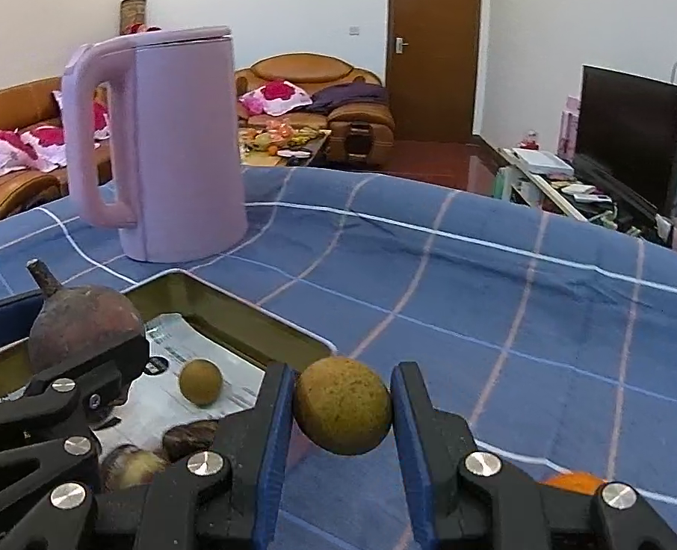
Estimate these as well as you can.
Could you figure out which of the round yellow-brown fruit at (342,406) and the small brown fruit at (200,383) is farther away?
the small brown fruit

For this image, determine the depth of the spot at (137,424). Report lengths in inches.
9.3 inches

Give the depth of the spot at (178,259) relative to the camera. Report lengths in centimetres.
41.8 centimetres

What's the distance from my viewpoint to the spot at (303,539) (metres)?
0.183 metres

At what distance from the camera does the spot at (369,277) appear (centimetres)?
38.7 centimetres

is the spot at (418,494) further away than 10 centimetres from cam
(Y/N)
N

